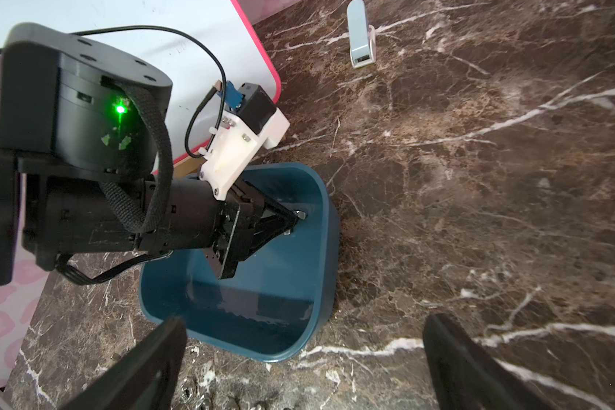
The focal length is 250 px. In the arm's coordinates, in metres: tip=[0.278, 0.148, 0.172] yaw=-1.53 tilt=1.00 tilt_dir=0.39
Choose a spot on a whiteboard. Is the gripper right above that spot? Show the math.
Whiteboard: at (67, 1)
Spot straight below the gripper: (384, 324)
Offset right in the picture ≈ -0.236 m
Offset up in the picture ≈ 0.280 m
Picture right, in the arm's axes = (cos(yaw), sin(yaw)) = (cos(-1.53), sin(-1.53)) = (0.041, -0.999)
Picture up, in the arm's axes = (-sin(yaw), cos(yaw)) = (0.999, 0.041)
Move = offset right * picture right + offset up * picture up = -0.236 * (0.041, -0.999) + 0.280 * (0.999, 0.041) = (0.270, 0.247) m
Goal = tip + move = (0.278, 0.148) + (0.270, 0.247) = (0.548, 0.395) m
Distance to move = sqrt(0.270^2 + 0.247^2) = 0.366 m
Lined up (within 0.02 m)? 0.366 >= 0.02, so no
